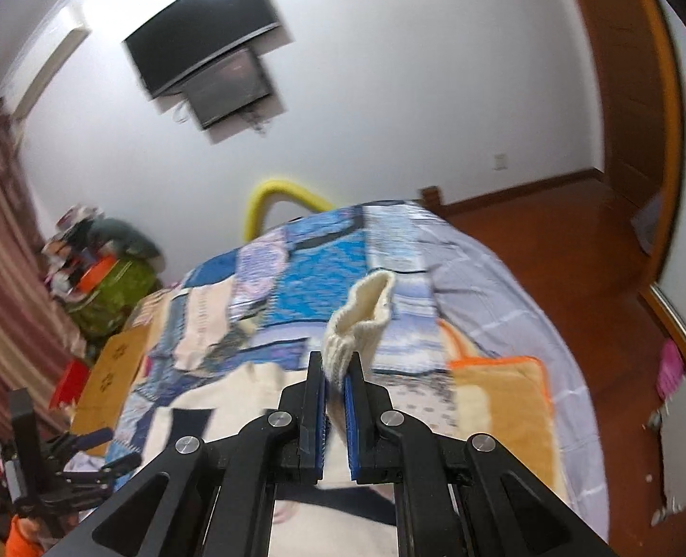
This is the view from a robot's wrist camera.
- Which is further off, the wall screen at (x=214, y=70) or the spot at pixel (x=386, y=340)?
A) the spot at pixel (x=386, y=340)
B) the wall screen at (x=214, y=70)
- B
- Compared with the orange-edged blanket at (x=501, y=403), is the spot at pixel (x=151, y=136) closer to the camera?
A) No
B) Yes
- A
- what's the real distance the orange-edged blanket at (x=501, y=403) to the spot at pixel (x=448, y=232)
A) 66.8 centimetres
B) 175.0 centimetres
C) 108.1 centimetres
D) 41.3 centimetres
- D
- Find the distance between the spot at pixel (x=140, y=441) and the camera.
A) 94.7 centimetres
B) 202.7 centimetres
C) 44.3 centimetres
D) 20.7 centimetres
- C
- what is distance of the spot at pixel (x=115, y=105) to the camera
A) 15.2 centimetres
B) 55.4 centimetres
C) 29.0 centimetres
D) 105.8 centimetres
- D
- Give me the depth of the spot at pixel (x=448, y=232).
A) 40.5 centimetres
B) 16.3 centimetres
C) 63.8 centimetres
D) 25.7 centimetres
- C
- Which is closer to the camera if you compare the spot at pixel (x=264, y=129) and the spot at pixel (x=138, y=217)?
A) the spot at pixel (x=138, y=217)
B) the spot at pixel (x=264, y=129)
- B
